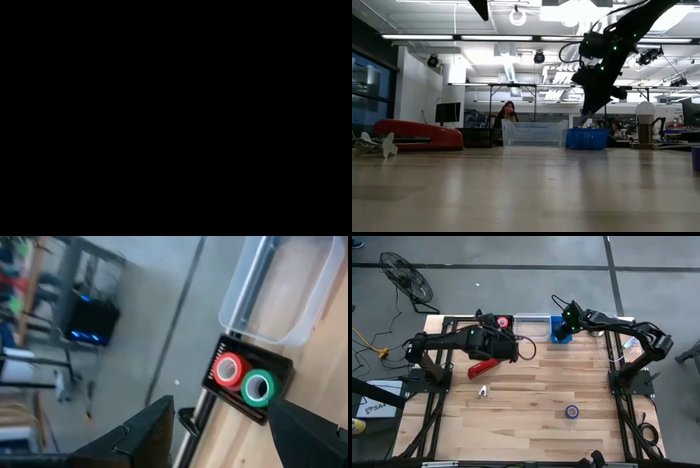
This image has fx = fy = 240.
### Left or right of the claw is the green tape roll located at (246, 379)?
right

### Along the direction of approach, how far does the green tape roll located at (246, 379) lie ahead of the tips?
~280 mm

